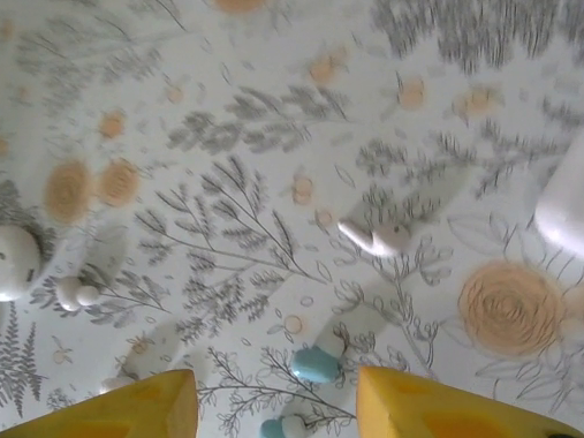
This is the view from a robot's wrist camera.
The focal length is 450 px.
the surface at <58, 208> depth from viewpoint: 0.287 m
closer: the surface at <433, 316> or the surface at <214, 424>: the surface at <433, 316>
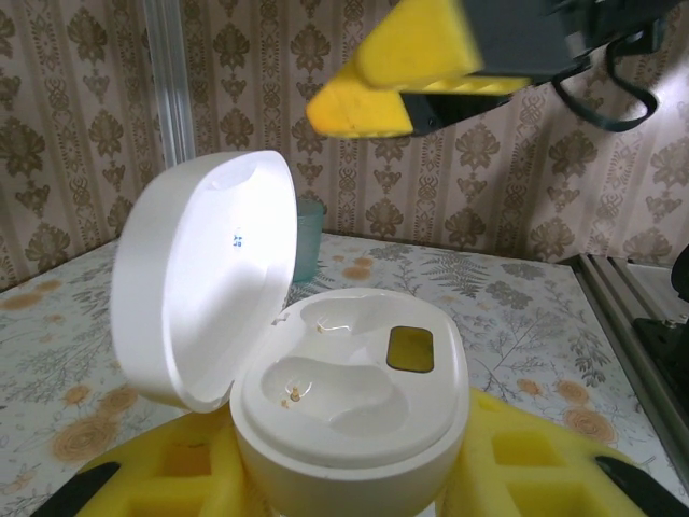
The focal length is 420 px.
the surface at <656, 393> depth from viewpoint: 0.382 m
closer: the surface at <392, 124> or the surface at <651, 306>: the surface at <392, 124>
